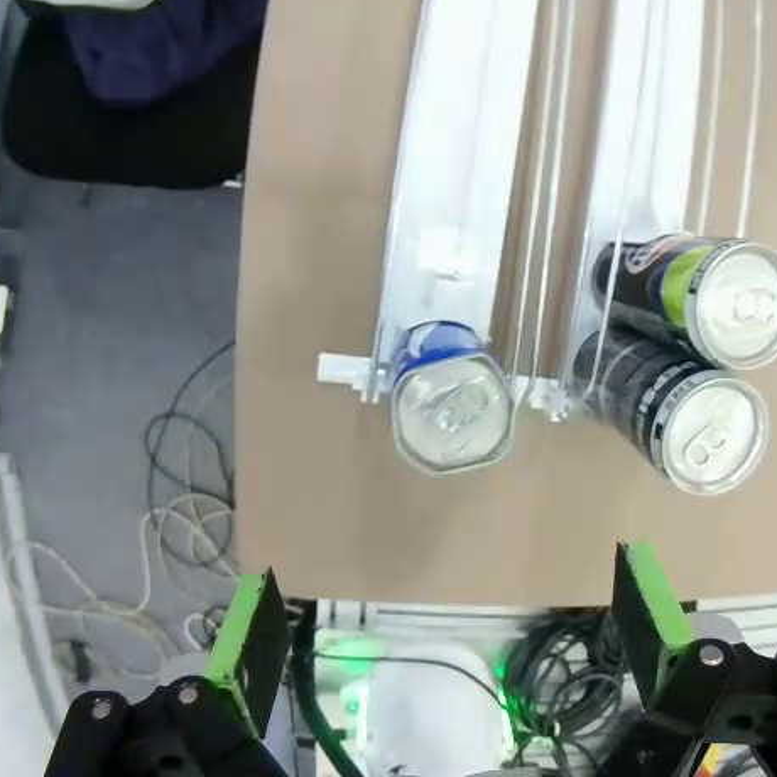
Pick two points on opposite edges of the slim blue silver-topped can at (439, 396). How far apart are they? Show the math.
Physical size ≈ 4.7 cm
Endpoints: (392, 396), (512, 396)
Size in pixels = 512 - 392 = 120 px
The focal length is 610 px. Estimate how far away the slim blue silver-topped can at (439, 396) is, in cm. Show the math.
Depth = focal length · physical size / size in pixels = 610 · 4.7 / 120 = 23.9 cm
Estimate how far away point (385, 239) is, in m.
0.357
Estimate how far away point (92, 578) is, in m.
1.388
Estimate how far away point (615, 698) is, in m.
0.596
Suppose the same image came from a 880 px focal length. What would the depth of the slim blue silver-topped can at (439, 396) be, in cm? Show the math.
Depth = focal length · physical size / size in pixels = 880 · 4.7 / 120 = 34.5 cm
